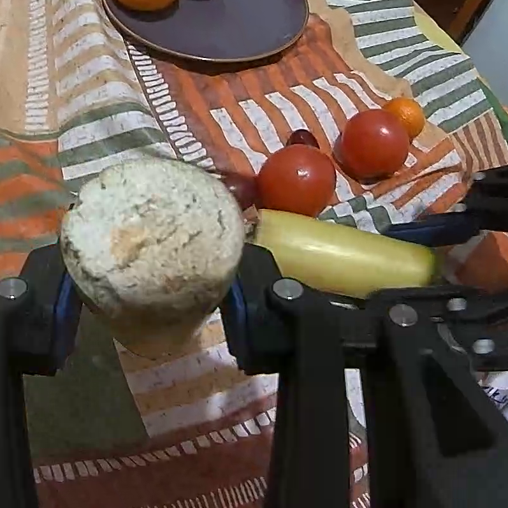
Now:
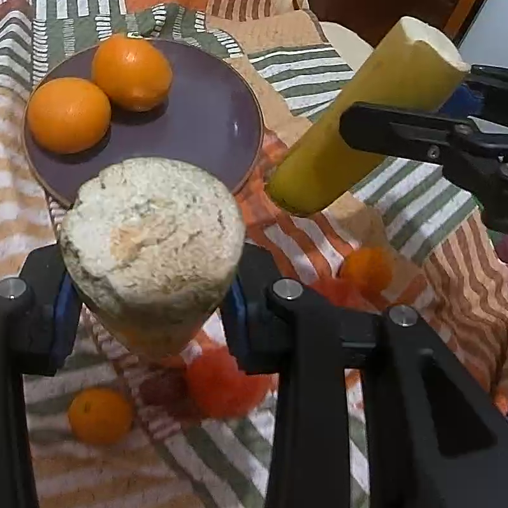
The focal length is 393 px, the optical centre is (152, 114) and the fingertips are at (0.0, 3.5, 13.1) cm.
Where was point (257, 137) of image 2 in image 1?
[304, 13]
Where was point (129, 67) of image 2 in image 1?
out of view
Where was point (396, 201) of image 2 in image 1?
[424, 78]
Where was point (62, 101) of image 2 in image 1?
out of view
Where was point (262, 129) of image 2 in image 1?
[307, 7]
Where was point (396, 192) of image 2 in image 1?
[423, 71]
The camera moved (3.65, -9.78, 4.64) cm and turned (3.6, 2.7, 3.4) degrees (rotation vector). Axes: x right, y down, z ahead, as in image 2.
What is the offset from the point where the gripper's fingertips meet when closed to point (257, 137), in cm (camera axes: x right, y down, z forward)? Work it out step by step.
Match in image 1: (304, 13)
Lens distortion: too large to triangulate
Depth: about 30.5 cm
Right of the camera: about 8.4 cm
Down from the camera: about 1.8 cm
From the fingertips = (right, down, depth) - fingertips = (8.4, 1.8, 30.5) - (0.0, 3.5, 13.1) = (8.4, -1.7, 17.4) cm
Is that point where the fingertips would close? no
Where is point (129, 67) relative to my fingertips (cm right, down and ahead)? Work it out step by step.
Match in image 1: out of view, so can't triangulate
Depth: about 29.7 cm
Right of the camera = (x - centre x) * depth / focal length = (129 - 152) * 29.7 / 393 = -1.7 cm
Down from the camera = (y - centre y) * depth / focal length = (67 - 114) * 29.7 / 393 = -3.6 cm
From the fingertips = (right, down, depth) - fingertips = (-1.7, -3.6, 29.7) - (0.0, 3.5, 13.1) = (-1.7, -7.1, 16.6) cm
Is that point where the fingertips would close? no
